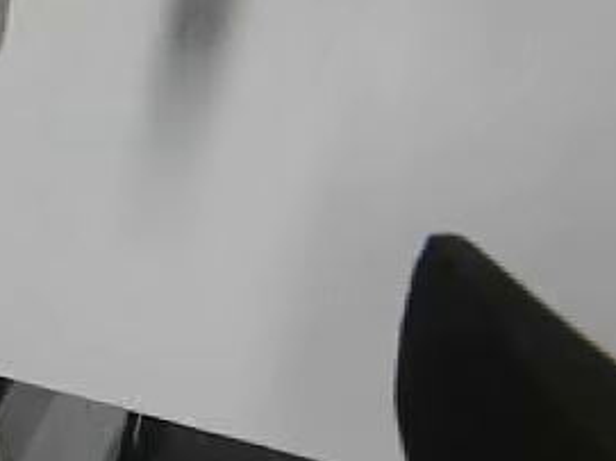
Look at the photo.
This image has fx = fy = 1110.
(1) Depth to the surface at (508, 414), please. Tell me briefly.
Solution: The camera sees the surface at (508, 414) at a depth of 0.096 m.
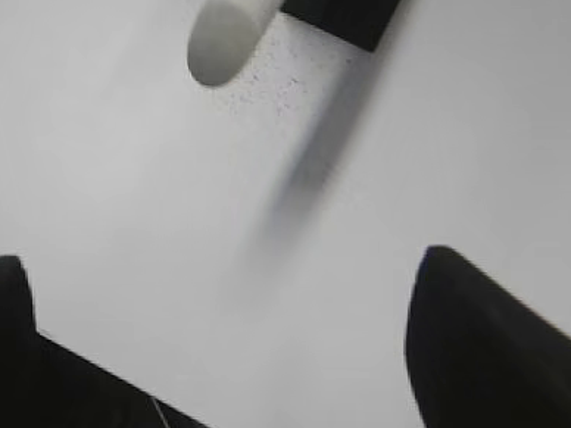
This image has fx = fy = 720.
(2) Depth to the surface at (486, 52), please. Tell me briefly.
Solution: The camera sees the surface at (486, 52) at a depth of 0.342 m.
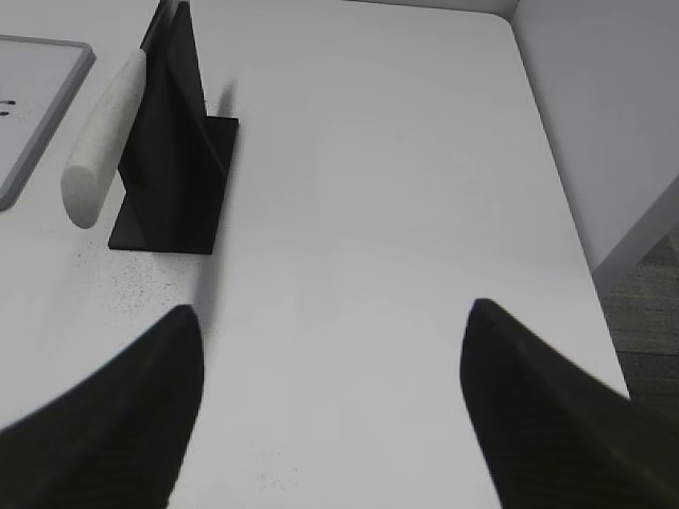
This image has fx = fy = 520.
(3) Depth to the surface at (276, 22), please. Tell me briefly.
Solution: The camera sees the surface at (276, 22) at a depth of 0.607 m.
